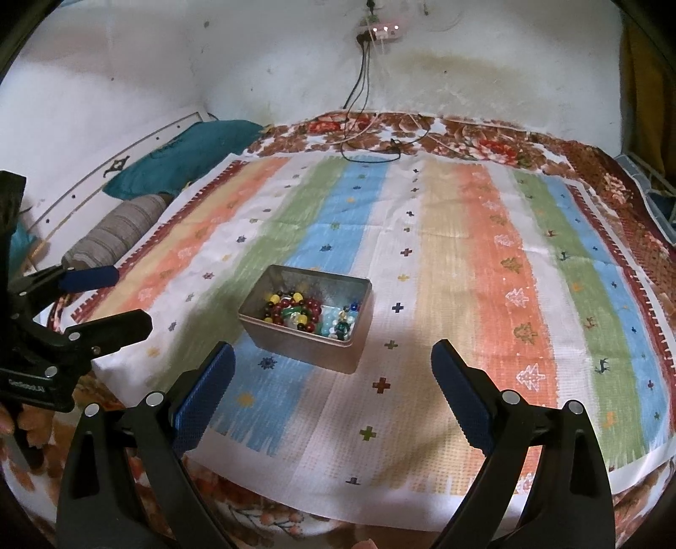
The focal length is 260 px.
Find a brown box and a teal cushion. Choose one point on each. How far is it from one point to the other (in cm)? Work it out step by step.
Brown box: pixel (336, 290), depth ~ 33.3 cm
Teal cushion: pixel (189, 157), depth ~ 77.7 cm
Offset in the image plane ~ 71.4 cm
Depth offset = 77.7 - 33.3 = 44.4 cm
Straight-line distance = sqrt(offset in the image plane**2 + depth offset**2) = sqrt(71.4**2 + 44.4**2) = 84.1 cm
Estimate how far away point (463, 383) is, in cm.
8.1
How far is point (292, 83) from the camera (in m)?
0.91
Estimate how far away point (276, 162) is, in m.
0.81
